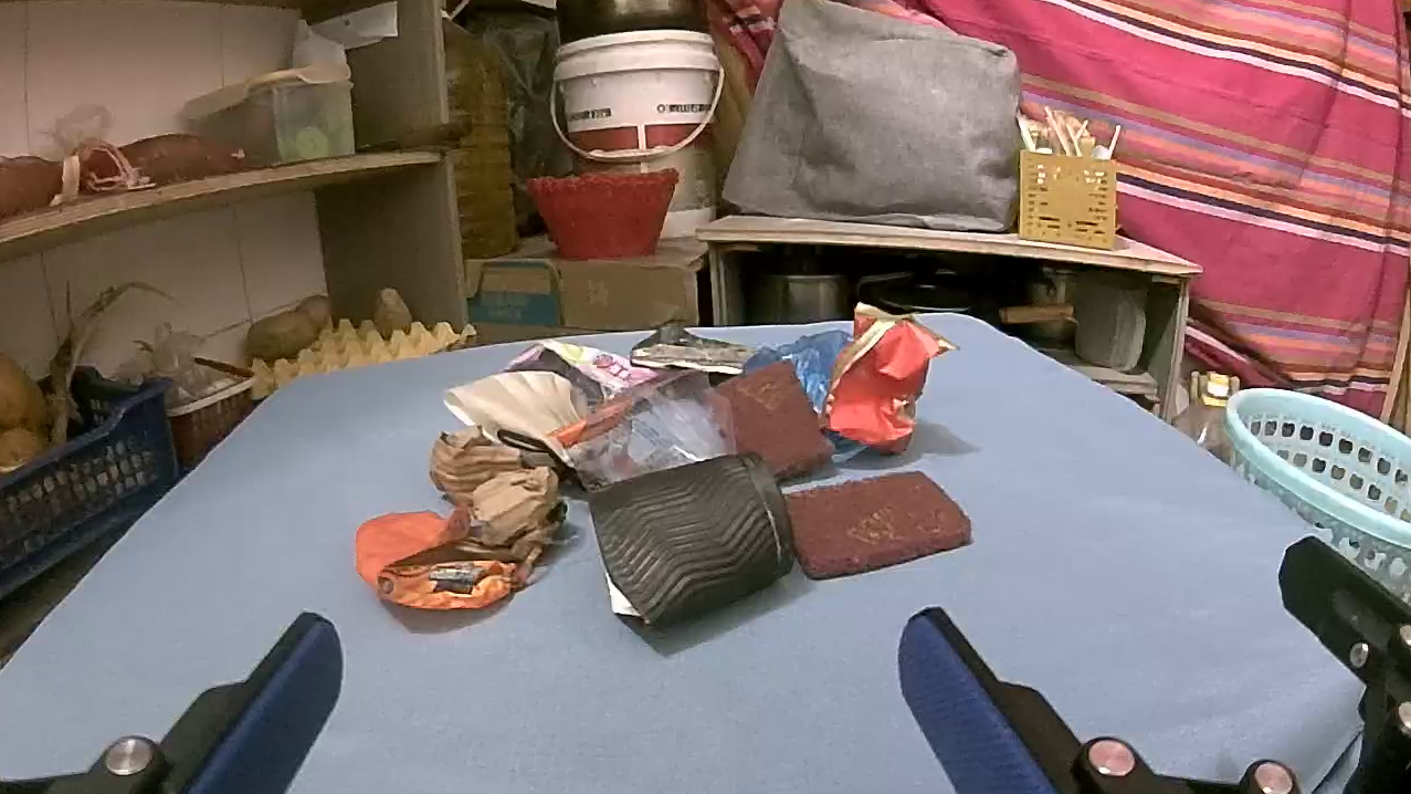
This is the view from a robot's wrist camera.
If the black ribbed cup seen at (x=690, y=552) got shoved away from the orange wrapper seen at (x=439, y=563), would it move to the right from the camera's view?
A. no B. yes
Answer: B
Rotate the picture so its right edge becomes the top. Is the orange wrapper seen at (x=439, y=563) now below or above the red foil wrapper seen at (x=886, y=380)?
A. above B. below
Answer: B
